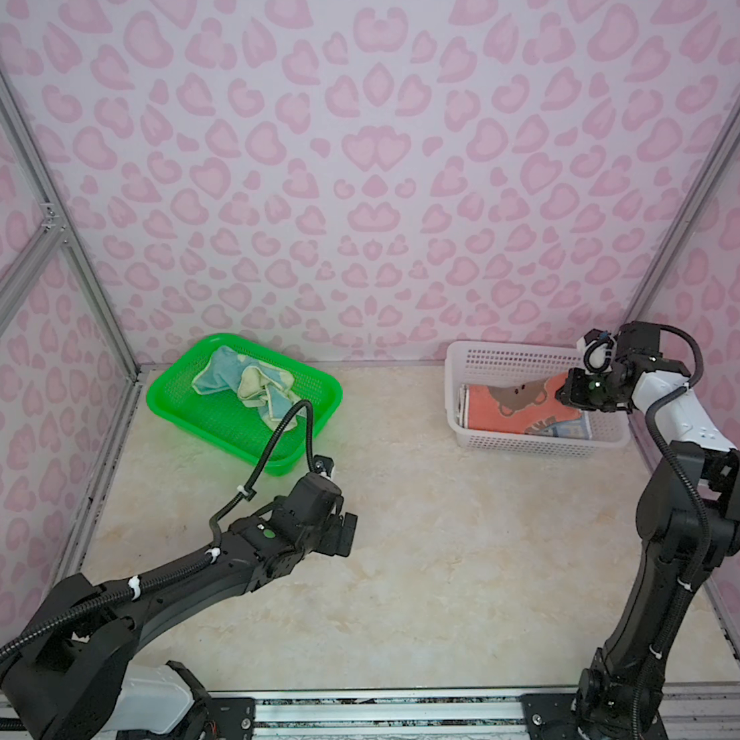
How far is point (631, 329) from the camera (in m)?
0.813
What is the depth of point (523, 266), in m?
1.061
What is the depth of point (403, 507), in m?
0.990
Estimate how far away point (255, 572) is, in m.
0.579
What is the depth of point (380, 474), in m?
1.033
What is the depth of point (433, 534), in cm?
95.1
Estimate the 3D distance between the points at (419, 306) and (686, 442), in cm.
66.6
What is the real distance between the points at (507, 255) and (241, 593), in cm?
84.6
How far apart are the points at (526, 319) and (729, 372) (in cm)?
40.9
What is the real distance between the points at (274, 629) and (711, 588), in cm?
80.2
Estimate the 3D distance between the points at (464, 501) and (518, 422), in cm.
21.6
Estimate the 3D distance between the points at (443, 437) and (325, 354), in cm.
36.7
